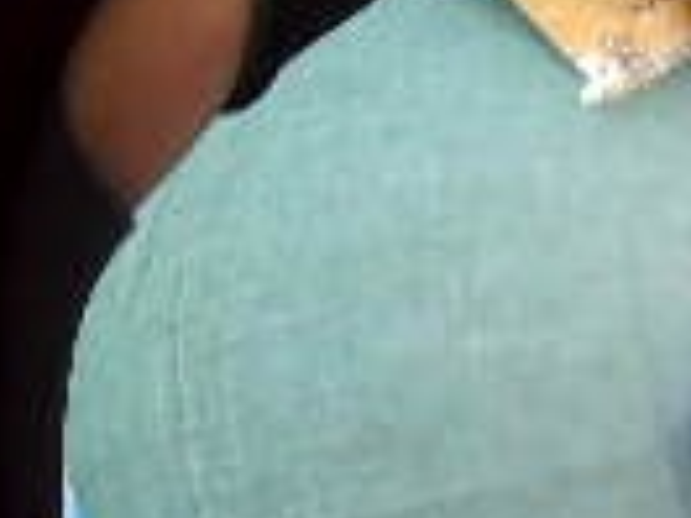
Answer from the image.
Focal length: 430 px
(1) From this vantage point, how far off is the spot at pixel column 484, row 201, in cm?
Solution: The spot at pixel column 484, row 201 appears at a camera distance of 16.8 cm.
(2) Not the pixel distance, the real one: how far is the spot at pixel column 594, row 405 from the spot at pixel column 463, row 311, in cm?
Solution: The actual distance between the spot at pixel column 594, row 405 and the spot at pixel column 463, row 311 is close to 5.9 cm.
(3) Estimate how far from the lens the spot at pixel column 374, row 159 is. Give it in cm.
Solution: The spot at pixel column 374, row 159 is at a depth of 19.1 cm.
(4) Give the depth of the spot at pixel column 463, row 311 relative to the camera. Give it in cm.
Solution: Looking through the camera, the spot at pixel column 463, row 311 is about 15.4 cm away.
